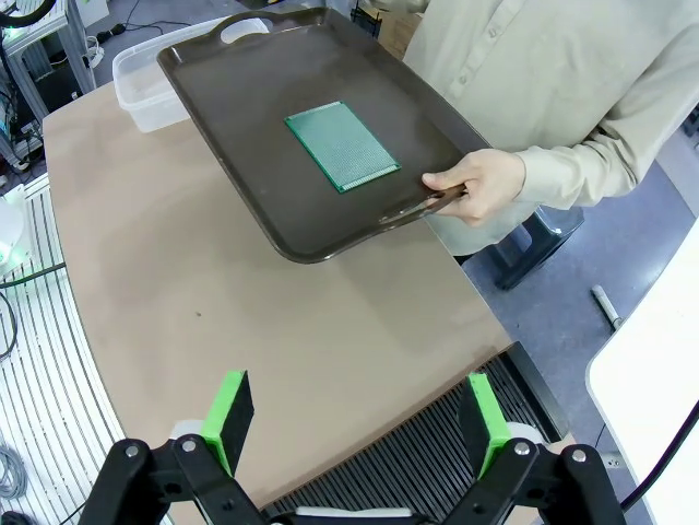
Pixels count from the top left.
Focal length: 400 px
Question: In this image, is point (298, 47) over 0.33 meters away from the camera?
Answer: Yep.

